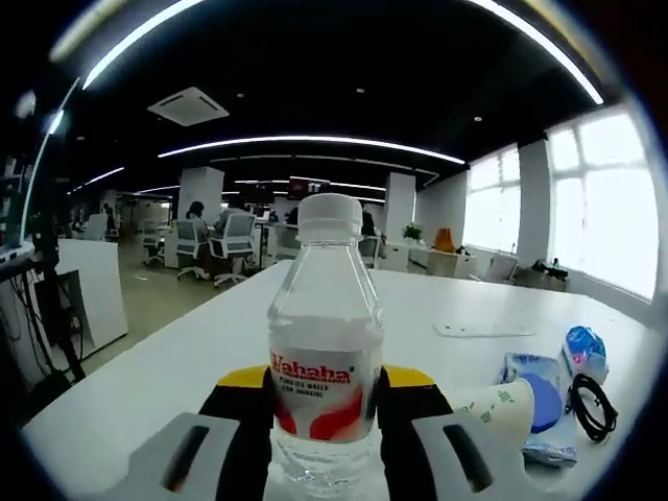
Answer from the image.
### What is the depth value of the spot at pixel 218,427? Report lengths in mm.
Roughly 51mm.

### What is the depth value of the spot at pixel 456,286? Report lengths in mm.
Roughly 768mm.

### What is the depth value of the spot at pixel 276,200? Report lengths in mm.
Roughly 5051mm.

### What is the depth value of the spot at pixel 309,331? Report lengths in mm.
Roughly 82mm.

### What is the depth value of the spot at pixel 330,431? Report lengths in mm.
Roughly 77mm.

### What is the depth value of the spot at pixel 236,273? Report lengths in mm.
Roughly 3143mm.

